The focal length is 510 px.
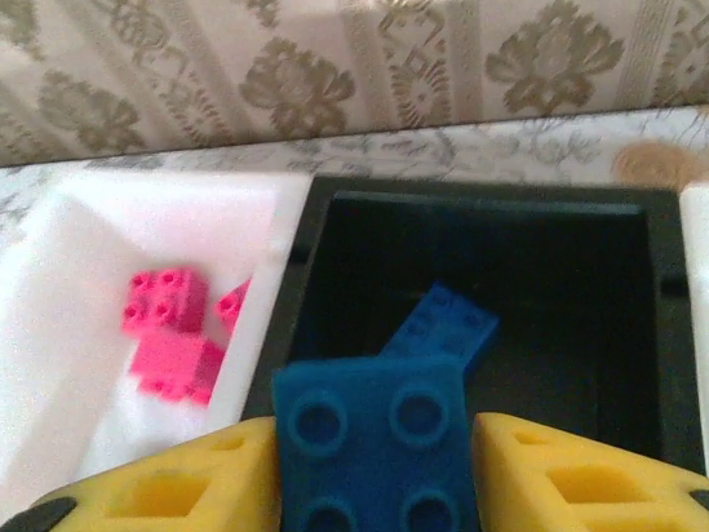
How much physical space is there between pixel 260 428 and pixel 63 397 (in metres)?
0.18

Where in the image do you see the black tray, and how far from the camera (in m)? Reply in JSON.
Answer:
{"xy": [563, 287], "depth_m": 0.192}

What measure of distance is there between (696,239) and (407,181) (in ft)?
0.29

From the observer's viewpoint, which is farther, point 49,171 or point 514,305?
point 49,171

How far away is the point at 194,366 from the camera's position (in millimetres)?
210

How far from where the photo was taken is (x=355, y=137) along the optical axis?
0.29m

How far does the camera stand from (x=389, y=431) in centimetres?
8.0

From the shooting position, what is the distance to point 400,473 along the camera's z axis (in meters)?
0.08

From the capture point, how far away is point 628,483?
0.07m

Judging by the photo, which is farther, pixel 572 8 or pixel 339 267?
pixel 572 8

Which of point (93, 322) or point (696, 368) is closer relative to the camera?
point (696, 368)

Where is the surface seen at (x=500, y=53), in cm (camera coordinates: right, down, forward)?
(7.6, -11.1, 25.5)

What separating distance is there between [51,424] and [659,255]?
0.790ft

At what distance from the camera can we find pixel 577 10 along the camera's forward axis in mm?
230

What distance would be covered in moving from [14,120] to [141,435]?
0.782 ft

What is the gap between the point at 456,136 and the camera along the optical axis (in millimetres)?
278

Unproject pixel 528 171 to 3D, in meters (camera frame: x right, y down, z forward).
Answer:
(0.090, -0.049, 0.256)

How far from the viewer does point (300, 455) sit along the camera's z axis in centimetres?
8.1
